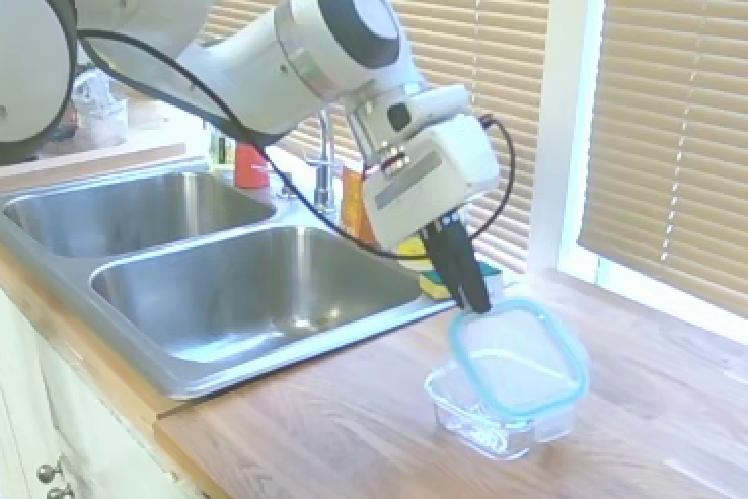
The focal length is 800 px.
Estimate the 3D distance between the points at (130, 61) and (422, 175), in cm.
29.2
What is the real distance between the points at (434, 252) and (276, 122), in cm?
19.8
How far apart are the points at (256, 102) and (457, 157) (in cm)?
18.3
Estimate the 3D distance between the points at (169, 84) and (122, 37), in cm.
11.7
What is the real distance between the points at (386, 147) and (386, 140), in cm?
0.7
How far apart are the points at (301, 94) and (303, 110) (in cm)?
2.0
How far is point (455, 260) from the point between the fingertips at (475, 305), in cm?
5.1
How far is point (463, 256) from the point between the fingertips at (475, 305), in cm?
5.2
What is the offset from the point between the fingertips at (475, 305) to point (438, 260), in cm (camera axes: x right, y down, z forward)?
-3.6, -4.5, 0.3
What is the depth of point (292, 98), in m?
0.701
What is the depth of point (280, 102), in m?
0.704
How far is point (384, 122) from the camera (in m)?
0.745
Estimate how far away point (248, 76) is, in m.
0.696
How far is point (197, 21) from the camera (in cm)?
52.7
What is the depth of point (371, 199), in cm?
85.2
